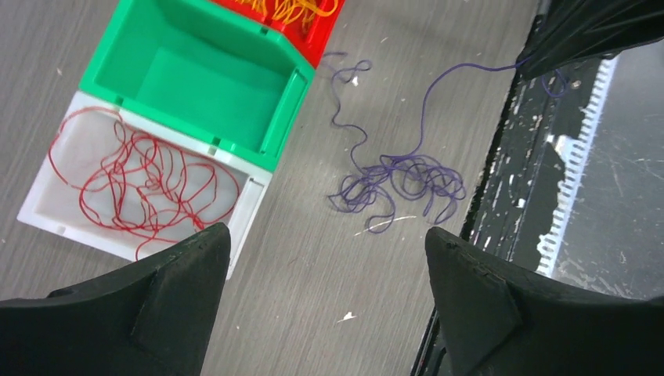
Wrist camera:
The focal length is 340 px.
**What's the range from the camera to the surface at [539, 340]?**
Roughly 6.7 centimeters.

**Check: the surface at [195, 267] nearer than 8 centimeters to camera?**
nope

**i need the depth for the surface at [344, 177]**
Somewhere near 40.3 centimeters.

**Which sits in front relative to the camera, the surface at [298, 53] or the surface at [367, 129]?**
The surface at [298, 53], I think.

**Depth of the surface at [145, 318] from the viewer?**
It's roughly 8.2 centimeters from the lens.

